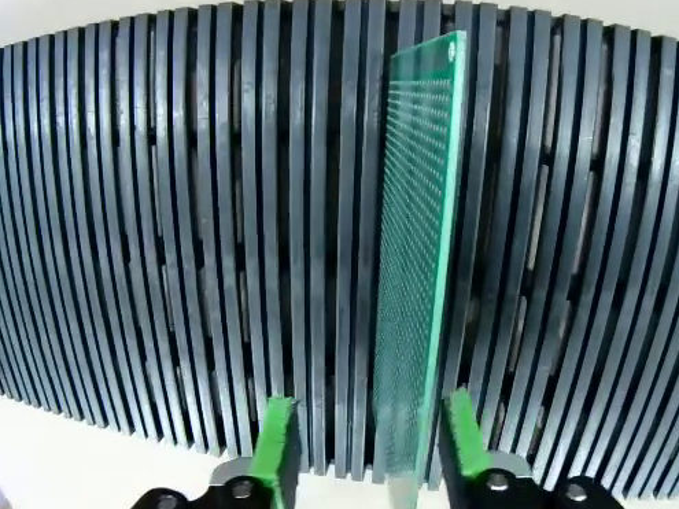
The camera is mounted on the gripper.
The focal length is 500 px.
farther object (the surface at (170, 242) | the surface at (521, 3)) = surface at (170, 242)
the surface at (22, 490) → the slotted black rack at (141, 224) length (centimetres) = 29
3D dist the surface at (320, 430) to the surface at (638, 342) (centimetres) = 12
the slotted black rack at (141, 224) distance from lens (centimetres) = 17
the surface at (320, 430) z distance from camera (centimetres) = 18
